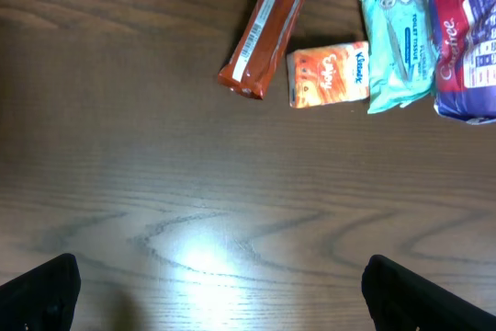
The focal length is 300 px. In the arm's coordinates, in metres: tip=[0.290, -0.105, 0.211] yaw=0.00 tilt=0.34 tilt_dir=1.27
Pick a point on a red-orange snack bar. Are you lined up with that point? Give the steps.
Red-orange snack bar: at (247, 73)
Where the gripper would land: (197, 169)
Offset right in the picture ~ 0.046 m
Offset up in the picture ~ 0.096 m
Picture right, in the arm's axes = (cos(yaw), sin(yaw)) = (cos(0.00), sin(0.00)) = (1.000, 0.000)
Picture up, in the arm's axes = (-sin(yaw), cos(yaw)) = (0.000, 1.000)
Move = offset right * picture right + offset up * picture up = 0.046 * (1.000, 0.000) + 0.096 * (0.000, 1.000) = (0.046, 0.096) m
Target = tip + move = (0.290, -0.105) + (0.046, 0.096) = (0.336, -0.009) m
Distance to move = sqrt(0.046**2 + 0.096**2) = 0.106 m
Lined up (within 0.02 m)? 0.106 >= 0.02, so no
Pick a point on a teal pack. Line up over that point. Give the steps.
Teal pack: at (402, 62)
Where the gripper would land: (197, 169)
Offset right in the picture ~ 0.185 m
Offset up in the picture ~ 0.106 m
Picture right, in the arm's axes = (cos(yaw), sin(yaw)) = (cos(0.00), sin(0.00)) = (1.000, 0.000)
Picture up, in the arm's axes = (-sin(yaw), cos(yaw)) = (0.000, 1.000)
Move = offset right * picture right + offset up * picture up = 0.185 * (1.000, 0.000) + 0.106 * (0.000, 1.000) = (0.185, 0.106) m
Target = tip + move = (0.290, -0.105) + (0.185, 0.106) = (0.475, 0.001) m
Distance to move = sqrt(0.185**2 + 0.106**2) = 0.213 m
Lined up before moving (within 0.02 m)? 0.213 >= 0.02, so no
